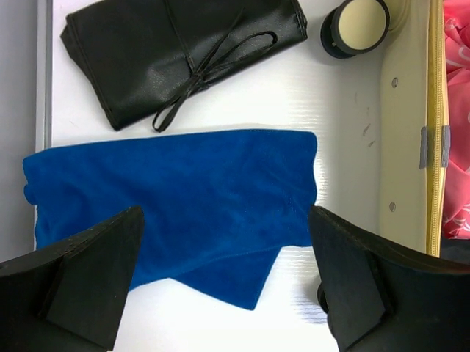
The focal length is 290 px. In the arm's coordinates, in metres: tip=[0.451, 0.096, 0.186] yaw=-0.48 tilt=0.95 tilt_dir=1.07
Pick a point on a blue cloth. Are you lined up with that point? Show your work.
Blue cloth: pixel (225, 197)
Where the gripper would land if lowered vertically: (226, 204)
Gap right in the image ≈ 0.000 m
Gap up in the image ≈ 0.007 m
Image right, in the arm's axes = (cos(yaw), sin(yaw)) = (cos(-0.48), sin(-0.48)) = (0.887, -0.462)
Image up, in the arm's axes = (-sin(yaw), cos(yaw)) = (0.462, 0.887)
Move = gap right · image right + gap up · image up = 0.000 · (0.887, -0.462) + 0.007 · (0.462, 0.887) = (0.003, 0.006) m
Target = tip + move = (0.451, 0.096) + (0.003, 0.006) = (0.454, 0.102) m
Distance to move = √(0.003² + 0.006²) = 0.007 m
Lined up (within 0.02 m)? 0.007 < 0.02, so yes
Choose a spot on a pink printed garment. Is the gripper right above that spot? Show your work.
Pink printed garment: pixel (456, 221)
Where the gripper would land if lowered vertically: (226, 204)
Gap right in the image ≈ 0.212 m
Gap up in the image ≈ -0.017 m
Image right, in the arm's axes = (cos(yaw), sin(yaw)) = (cos(-0.48), sin(-0.48)) = (0.887, -0.462)
Image up, in the arm's axes = (-sin(yaw), cos(yaw)) = (0.462, 0.887)
Move = gap right · image right + gap up · image up = 0.212 · (0.887, -0.462) + (-0.017) · (0.462, 0.887) = (0.180, -0.113) m
Target = tip + move = (0.451, 0.096) + (0.180, -0.113) = (0.631, -0.017) m
Distance to move = √(0.180² + (-0.113)²) = 0.213 m
Lined up (within 0.02 m)? 0.213 ≥ 0.02, so no
